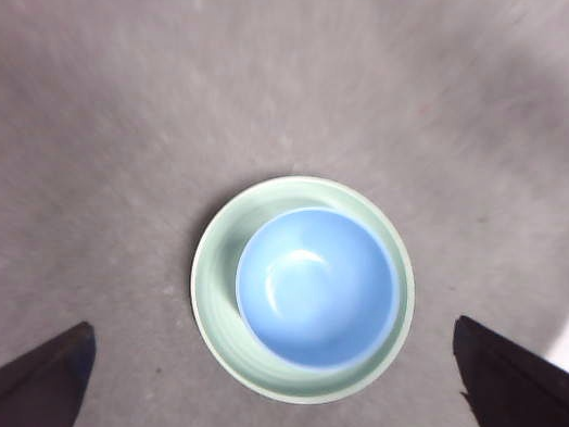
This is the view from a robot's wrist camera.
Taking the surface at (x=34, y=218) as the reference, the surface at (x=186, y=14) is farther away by eight centimetres.
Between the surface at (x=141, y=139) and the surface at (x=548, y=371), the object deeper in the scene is the surface at (x=141, y=139).
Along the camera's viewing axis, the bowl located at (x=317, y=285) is forty-six centimetres out.
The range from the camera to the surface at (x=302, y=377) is forty-three centimetres.
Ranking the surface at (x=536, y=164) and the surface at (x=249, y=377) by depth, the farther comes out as the surface at (x=536, y=164).
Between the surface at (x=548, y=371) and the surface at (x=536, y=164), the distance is fifty-one centimetres.
